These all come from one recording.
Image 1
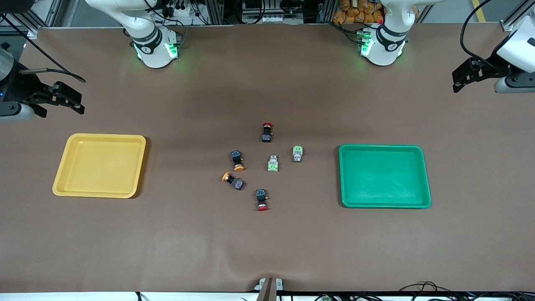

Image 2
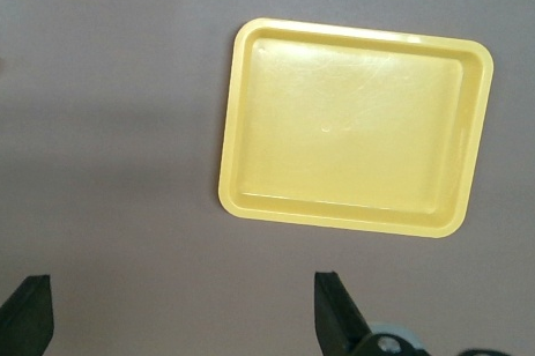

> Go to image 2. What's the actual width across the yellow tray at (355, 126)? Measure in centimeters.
Approx. 33.5 cm
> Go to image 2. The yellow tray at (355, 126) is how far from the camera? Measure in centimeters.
Approx. 60.7 cm
